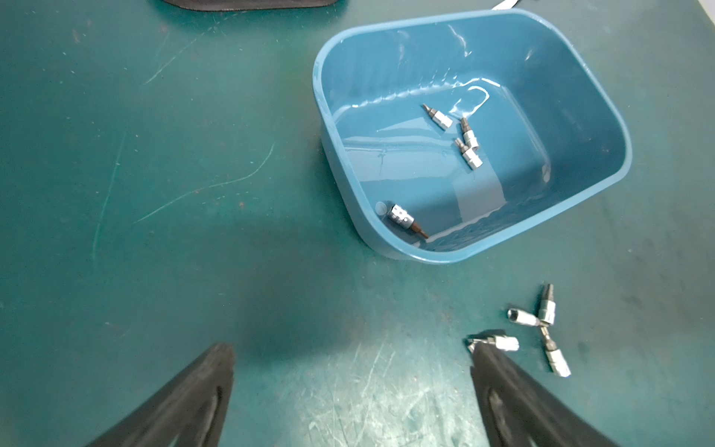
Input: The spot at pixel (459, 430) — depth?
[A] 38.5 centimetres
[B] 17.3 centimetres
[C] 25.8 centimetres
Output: [B] 17.3 centimetres
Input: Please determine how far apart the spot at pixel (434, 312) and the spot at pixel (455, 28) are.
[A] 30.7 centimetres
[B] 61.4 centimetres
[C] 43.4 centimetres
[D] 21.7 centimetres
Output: [D] 21.7 centimetres
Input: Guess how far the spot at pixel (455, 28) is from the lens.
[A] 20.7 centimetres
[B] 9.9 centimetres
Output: [A] 20.7 centimetres
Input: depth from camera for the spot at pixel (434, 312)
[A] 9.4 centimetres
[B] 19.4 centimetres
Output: [B] 19.4 centimetres
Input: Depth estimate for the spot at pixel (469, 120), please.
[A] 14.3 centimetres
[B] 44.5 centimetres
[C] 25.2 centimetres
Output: [C] 25.2 centimetres
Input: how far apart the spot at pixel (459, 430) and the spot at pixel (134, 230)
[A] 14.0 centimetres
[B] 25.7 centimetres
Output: [B] 25.7 centimetres
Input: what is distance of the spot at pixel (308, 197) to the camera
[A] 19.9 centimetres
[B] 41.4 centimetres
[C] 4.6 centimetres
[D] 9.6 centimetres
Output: [A] 19.9 centimetres
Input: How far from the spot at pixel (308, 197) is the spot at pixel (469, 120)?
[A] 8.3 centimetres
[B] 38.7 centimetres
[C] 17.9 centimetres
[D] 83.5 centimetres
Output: [C] 17.9 centimetres
